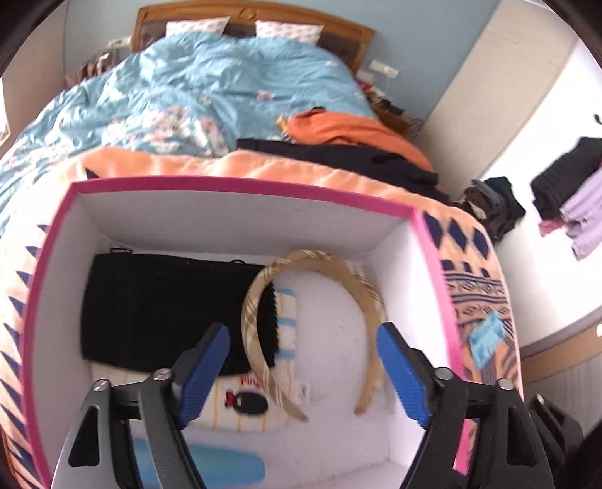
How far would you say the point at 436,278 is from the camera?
0.160 metres

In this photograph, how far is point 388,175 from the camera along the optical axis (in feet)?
1.624

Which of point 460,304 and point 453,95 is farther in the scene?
point 453,95

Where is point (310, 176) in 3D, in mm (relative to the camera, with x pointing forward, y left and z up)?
(337, -14, 99)

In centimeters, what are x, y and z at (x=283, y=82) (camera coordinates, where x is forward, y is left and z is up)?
(84.9, 7.8, 69.9)

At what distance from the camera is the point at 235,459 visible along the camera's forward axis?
10.6 centimetres

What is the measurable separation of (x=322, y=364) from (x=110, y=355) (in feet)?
0.625

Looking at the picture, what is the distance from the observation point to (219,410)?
0.147 meters

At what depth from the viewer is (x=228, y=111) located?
584 mm

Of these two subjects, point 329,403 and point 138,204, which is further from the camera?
point 329,403

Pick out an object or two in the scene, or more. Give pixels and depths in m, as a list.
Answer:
- pink-rimmed box (240,184): 0.156 m
- black pouch (159,308): 0.162 m
- plaid headband (363,284): 0.228 m

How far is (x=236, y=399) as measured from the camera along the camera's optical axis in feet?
0.512

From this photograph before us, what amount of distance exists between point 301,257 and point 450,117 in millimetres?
2155

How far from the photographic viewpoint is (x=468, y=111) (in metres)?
1.323

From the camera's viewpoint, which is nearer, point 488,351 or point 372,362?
point 372,362

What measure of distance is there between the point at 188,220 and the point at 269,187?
0.240ft

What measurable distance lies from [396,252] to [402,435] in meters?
0.177

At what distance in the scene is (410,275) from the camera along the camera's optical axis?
188 mm
